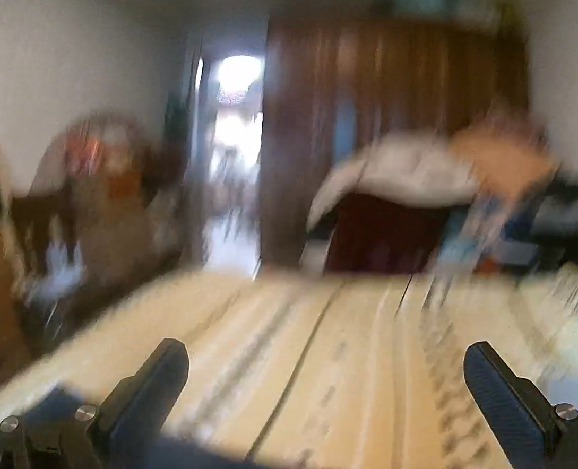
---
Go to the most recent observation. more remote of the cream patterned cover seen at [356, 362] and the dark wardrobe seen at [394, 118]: dark wardrobe
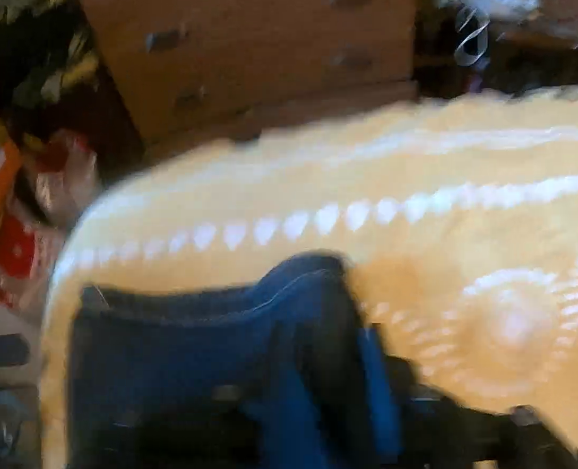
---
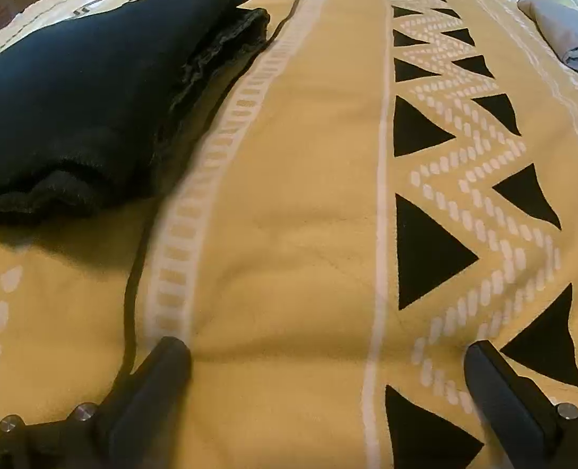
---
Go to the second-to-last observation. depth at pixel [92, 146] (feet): 3
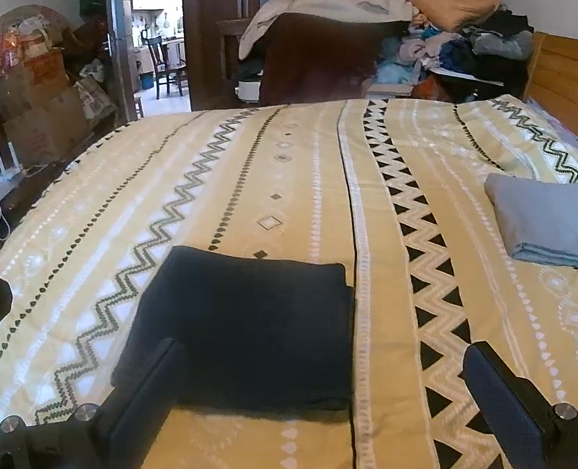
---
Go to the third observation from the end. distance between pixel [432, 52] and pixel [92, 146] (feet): 4
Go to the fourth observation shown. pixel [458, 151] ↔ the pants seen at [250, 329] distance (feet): 3
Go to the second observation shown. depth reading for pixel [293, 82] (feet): 3
